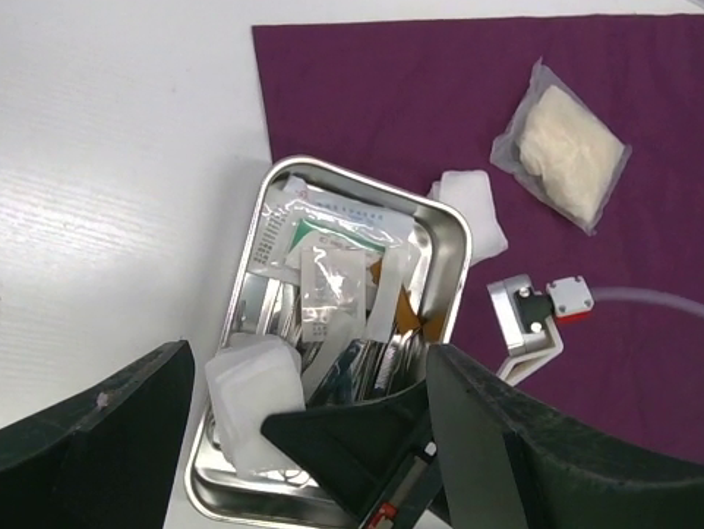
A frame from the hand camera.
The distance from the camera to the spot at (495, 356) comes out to 47.7 cm.
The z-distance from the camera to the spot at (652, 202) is 53.7 cm.
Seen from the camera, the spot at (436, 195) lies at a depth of 44.1 cm.
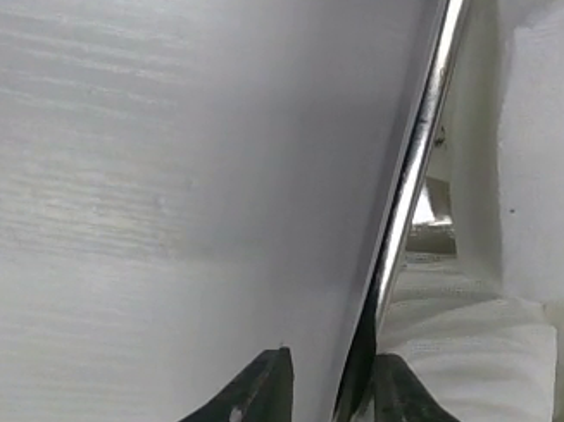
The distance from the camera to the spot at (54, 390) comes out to 19.0 cm.
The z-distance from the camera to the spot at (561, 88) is 11.7 cm.
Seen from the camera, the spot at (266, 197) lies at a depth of 17.0 cm.
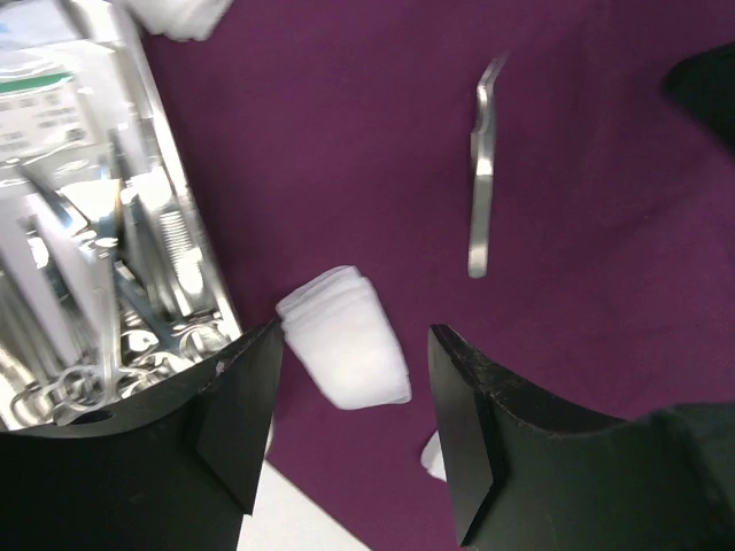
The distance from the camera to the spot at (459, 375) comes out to 9.9 cm.
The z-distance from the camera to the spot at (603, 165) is 25.0 cm.
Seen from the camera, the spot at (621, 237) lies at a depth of 26.4 cm.
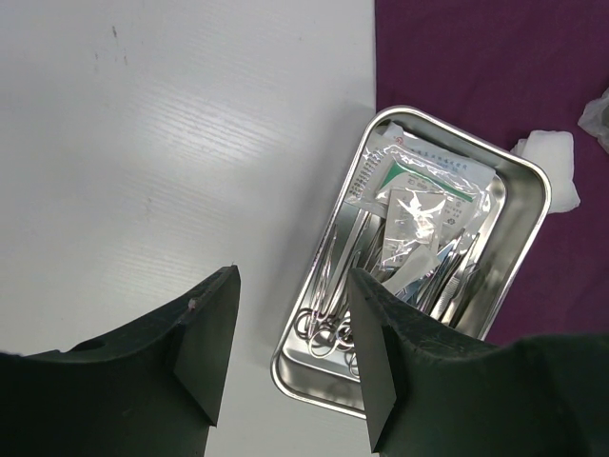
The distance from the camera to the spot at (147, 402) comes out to 6.5 cm.
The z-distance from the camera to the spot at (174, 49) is 27.9 cm.
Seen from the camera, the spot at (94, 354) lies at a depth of 6.5 cm.
